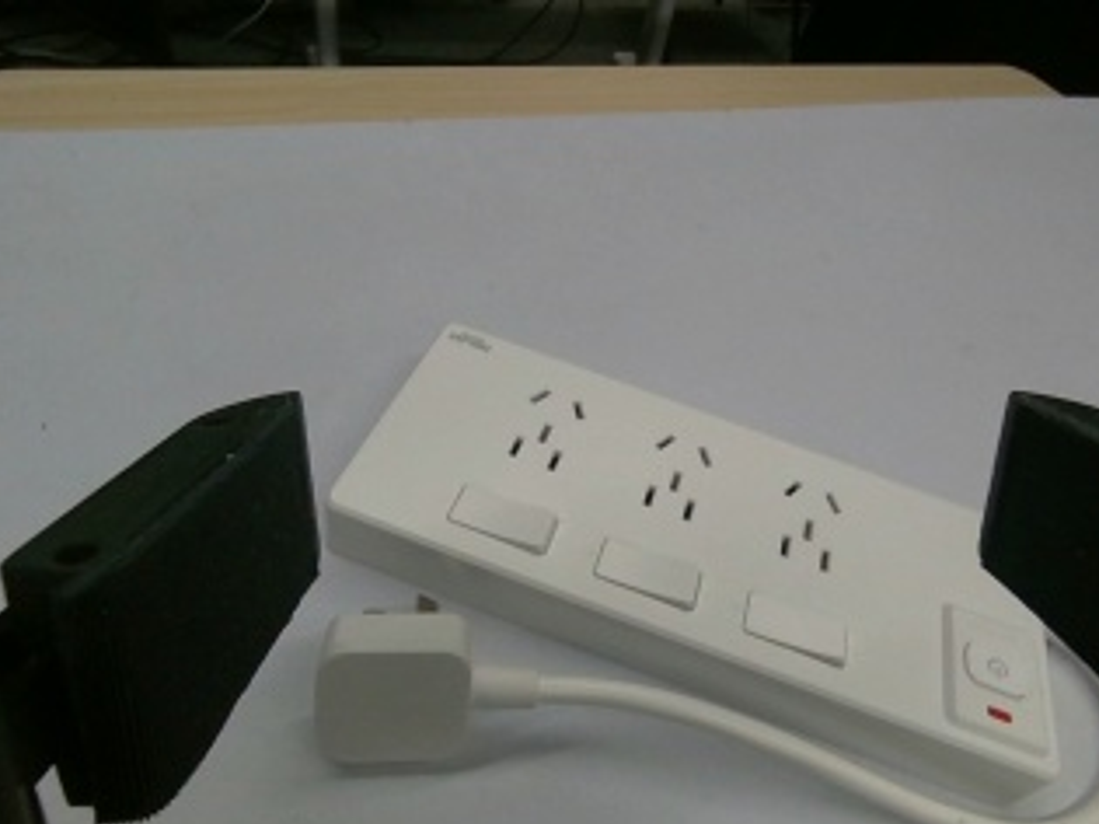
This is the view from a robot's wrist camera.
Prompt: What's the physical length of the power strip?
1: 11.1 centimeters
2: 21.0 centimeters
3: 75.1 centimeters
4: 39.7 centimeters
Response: 2: 21.0 centimeters

